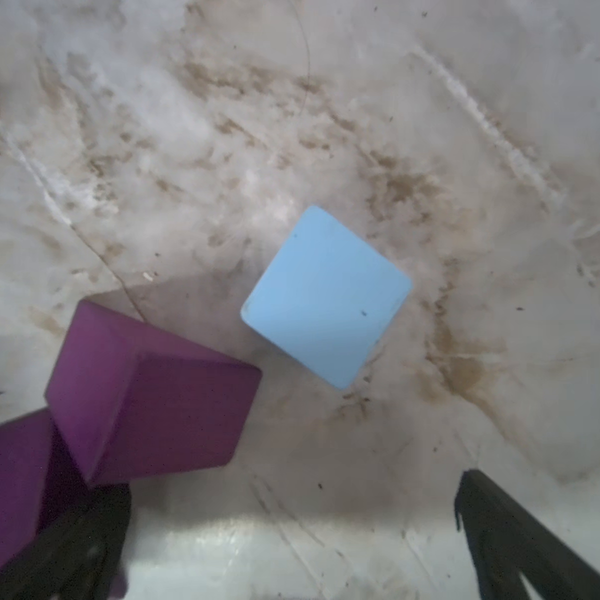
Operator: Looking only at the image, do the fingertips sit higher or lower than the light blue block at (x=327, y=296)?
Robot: lower
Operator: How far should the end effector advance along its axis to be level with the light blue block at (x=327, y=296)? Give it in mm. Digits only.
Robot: 7
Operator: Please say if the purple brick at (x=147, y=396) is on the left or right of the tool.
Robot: left
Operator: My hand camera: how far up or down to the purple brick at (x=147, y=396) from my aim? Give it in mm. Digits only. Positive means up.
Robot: +32
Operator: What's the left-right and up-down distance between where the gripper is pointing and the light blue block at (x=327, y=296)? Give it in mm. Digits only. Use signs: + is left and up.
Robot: -7, +54
